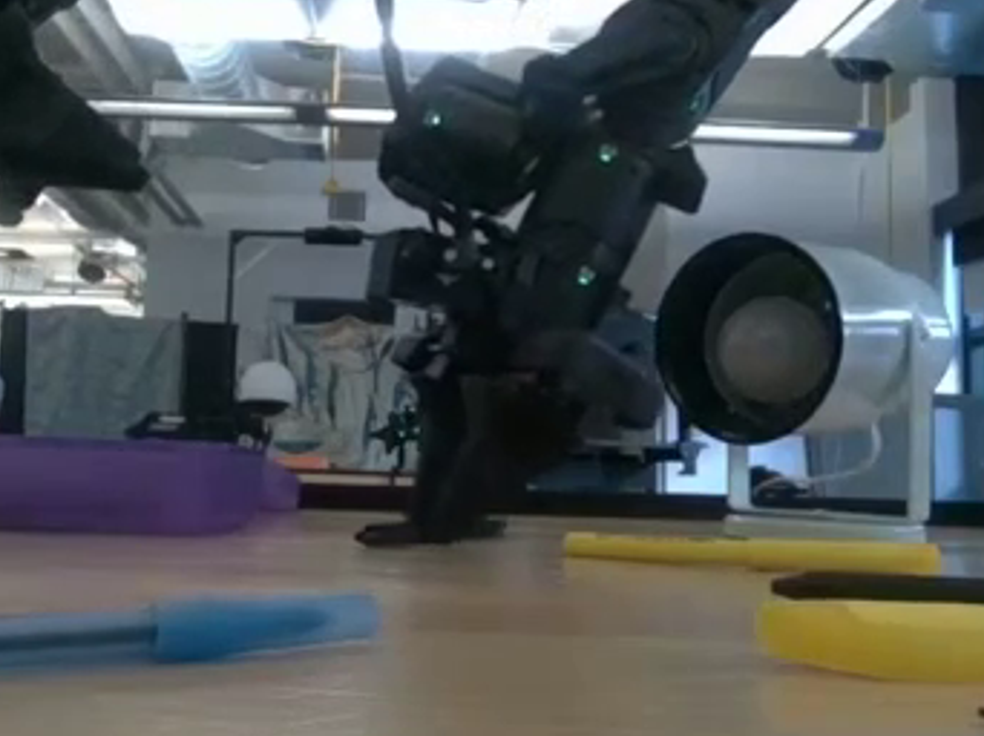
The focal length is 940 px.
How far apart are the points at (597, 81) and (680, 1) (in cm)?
5.6
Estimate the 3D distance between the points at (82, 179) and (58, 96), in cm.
4.3
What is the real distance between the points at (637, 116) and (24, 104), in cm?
27.7
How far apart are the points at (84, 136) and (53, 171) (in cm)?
4.0
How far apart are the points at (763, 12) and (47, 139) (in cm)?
33.3
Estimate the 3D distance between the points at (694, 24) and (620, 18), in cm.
3.5
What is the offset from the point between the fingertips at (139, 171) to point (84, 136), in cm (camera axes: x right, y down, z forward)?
-1.9, -1.1, -1.9
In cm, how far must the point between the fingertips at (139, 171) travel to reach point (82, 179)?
3.1
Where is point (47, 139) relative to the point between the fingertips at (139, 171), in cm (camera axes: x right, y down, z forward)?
-3.3, -0.9, -2.4
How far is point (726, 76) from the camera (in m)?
0.459
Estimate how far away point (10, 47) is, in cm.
40.3
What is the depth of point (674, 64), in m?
0.425
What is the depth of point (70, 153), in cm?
41.0
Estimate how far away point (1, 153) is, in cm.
44.6
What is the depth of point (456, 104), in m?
0.462
